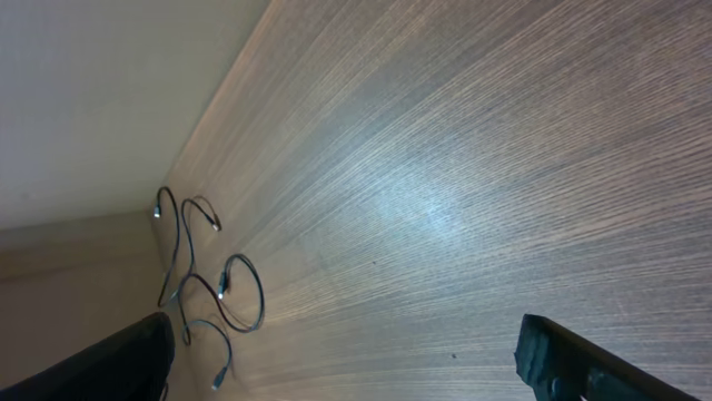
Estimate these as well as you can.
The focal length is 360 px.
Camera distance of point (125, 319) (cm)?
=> approximately 85.9 cm
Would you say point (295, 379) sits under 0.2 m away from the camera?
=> no
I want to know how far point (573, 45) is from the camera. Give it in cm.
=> approximately 23.0 cm
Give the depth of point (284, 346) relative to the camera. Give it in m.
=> approximately 0.551 m
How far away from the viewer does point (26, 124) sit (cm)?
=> approximately 50.0 cm
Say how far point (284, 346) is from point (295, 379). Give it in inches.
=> approximately 2.0 in
